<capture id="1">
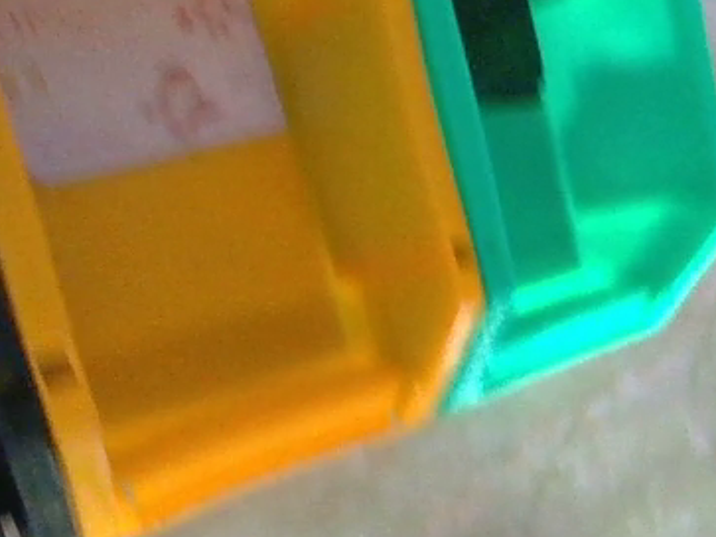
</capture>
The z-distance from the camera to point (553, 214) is 13in.
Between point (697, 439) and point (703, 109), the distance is 7in.
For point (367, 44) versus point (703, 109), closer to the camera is point (367, 44).
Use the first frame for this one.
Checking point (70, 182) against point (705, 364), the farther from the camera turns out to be point (705, 364).
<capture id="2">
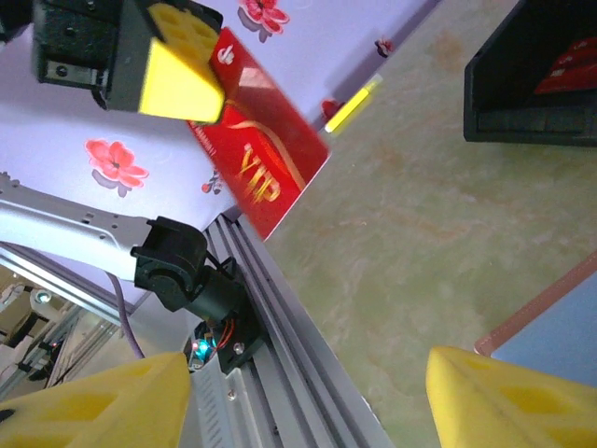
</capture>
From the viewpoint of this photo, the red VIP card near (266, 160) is 6in away.
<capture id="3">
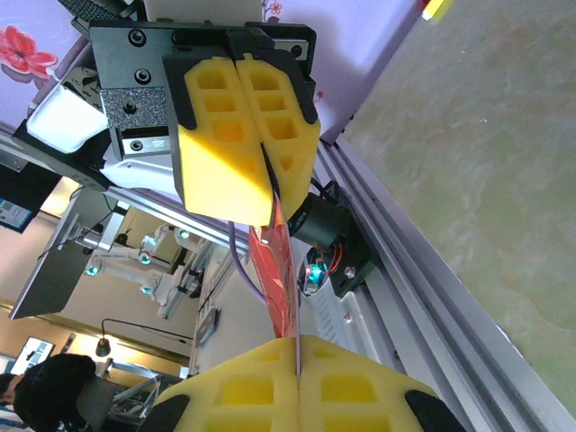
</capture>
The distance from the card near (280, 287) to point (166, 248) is 139in.
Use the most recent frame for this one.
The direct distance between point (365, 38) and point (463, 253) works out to 21in.
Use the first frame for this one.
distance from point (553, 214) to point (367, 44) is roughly 5in
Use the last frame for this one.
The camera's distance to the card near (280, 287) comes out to 5in.
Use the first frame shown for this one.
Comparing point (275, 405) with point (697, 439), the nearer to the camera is point (275, 405).
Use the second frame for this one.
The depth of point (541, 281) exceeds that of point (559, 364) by 2in.
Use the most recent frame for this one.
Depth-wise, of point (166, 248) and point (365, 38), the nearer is point (365, 38).
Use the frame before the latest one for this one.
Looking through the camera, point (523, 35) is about 13in away.
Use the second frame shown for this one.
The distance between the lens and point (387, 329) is 12in.
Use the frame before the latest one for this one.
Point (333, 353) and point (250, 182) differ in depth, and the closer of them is point (250, 182).
